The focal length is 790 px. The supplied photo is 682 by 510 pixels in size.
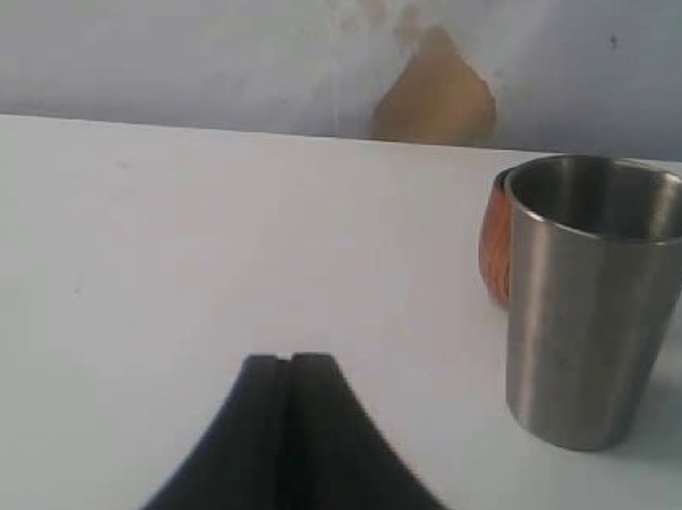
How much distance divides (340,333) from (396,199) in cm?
18.5

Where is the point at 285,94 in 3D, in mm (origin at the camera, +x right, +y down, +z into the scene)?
(-51, -148, 721)

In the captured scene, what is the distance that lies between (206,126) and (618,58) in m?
0.37

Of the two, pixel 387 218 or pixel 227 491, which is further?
pixel 387 218

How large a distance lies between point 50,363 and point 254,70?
380mm

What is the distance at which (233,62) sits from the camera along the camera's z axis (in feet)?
2.32

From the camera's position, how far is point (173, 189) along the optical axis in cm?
60.2

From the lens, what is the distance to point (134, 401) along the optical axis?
15.51 inches

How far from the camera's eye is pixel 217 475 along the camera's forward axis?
0.272 feet

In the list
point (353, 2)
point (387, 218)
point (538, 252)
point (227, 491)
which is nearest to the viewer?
point (227, 491)

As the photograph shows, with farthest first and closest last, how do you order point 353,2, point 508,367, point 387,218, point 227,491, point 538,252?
1. point 353,2
2. point 387,218
3. point 508,367
4. point 538,252
5. point 227,491

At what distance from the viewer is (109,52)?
71.2cm

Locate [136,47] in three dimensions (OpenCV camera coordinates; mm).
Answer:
(-188, -191, 708)

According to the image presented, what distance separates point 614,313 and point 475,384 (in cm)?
10.6

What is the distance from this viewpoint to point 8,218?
544 millimetres

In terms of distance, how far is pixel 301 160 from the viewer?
66.8 cm

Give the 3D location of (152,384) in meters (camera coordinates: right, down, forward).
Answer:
(-0.096, 0.066, 0.406)

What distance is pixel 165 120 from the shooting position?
2.441 feet

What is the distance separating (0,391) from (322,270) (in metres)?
0.21

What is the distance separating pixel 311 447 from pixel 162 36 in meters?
0.67

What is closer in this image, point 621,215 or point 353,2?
point 621,215

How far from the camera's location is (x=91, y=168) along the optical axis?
62.8 centimetres

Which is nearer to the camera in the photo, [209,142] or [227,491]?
[227,491]
